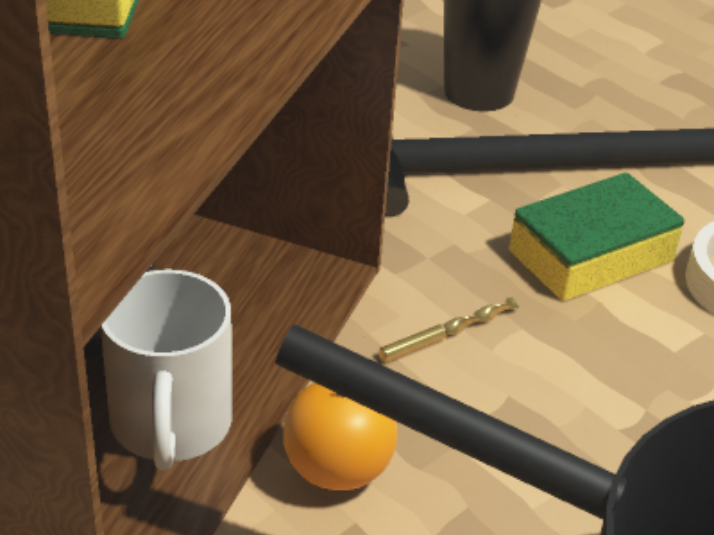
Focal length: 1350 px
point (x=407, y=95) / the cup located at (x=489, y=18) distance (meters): 0.105
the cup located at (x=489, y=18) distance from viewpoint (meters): 1.015
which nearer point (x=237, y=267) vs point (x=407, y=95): point (x=237, y=267)
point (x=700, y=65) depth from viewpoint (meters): 1.146
